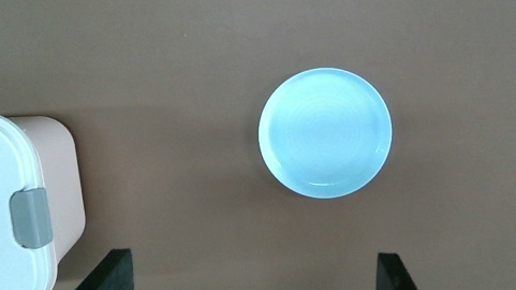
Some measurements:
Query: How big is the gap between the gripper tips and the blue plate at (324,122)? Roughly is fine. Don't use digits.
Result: Seventeen inches.
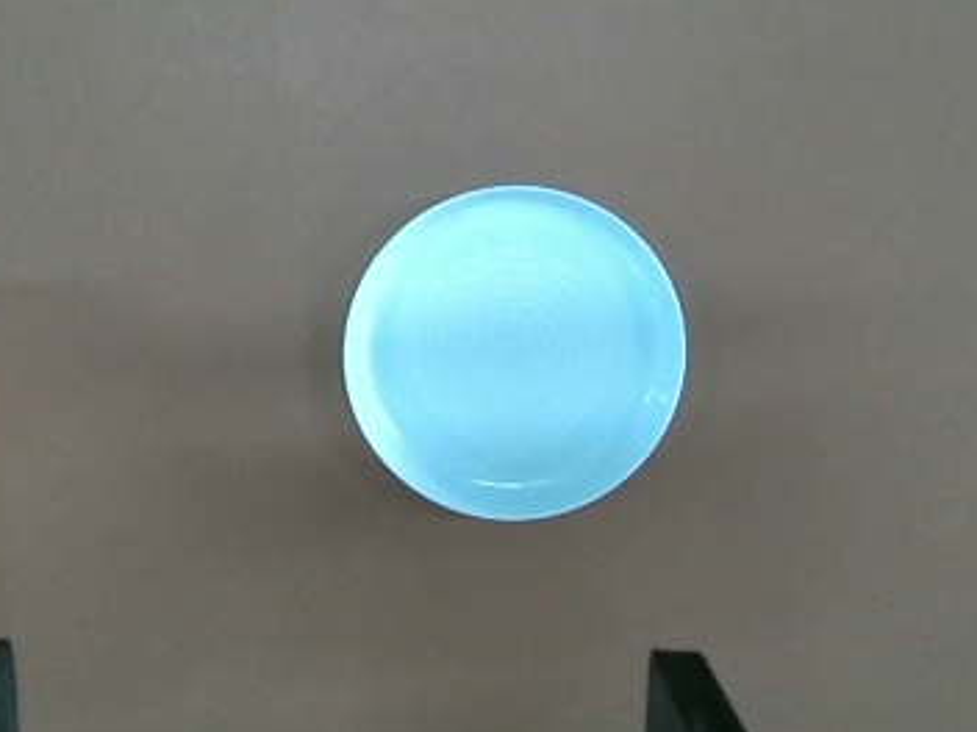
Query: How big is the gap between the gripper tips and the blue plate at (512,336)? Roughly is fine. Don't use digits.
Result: Seventeen inches.
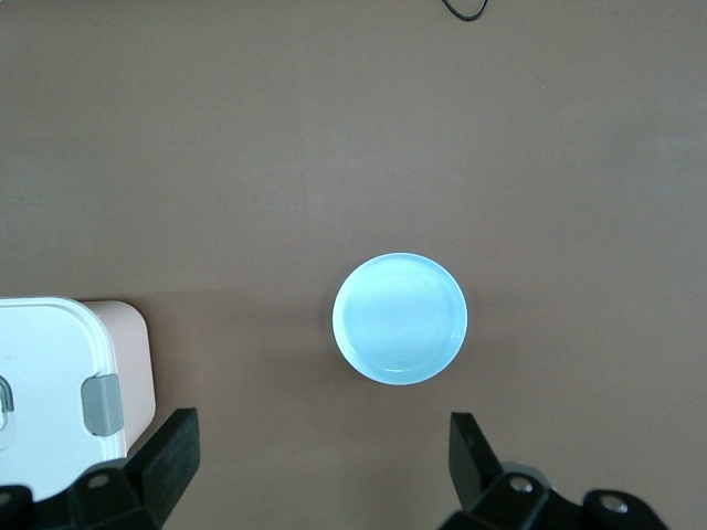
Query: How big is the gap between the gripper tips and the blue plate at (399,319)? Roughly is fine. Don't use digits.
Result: Seventeen inches.
